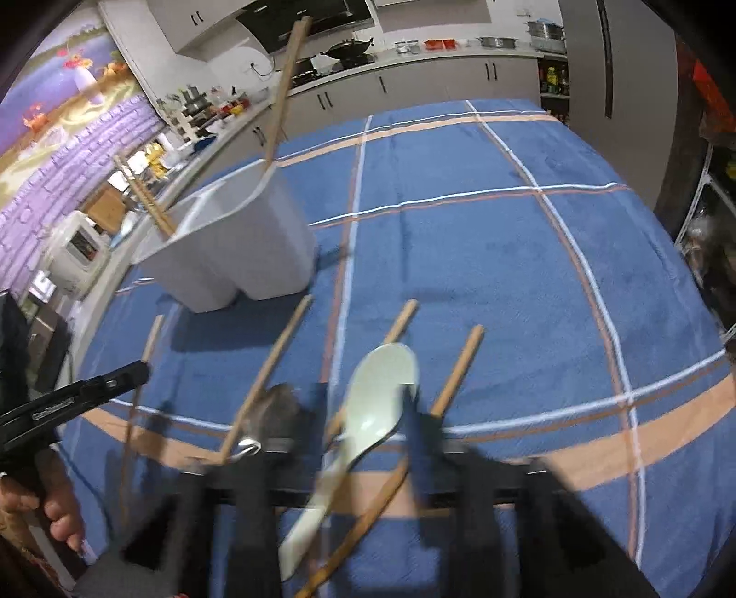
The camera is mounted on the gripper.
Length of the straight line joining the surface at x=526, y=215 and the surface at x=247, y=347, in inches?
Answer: 10.0 inches
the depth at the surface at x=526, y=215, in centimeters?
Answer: 19.7 centimeters
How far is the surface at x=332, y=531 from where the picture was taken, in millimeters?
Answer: 122 millimeters
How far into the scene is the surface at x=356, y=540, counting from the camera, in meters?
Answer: 0.116 meters
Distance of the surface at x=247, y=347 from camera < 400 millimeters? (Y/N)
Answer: Y
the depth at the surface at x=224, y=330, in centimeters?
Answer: 23.1 centimeters
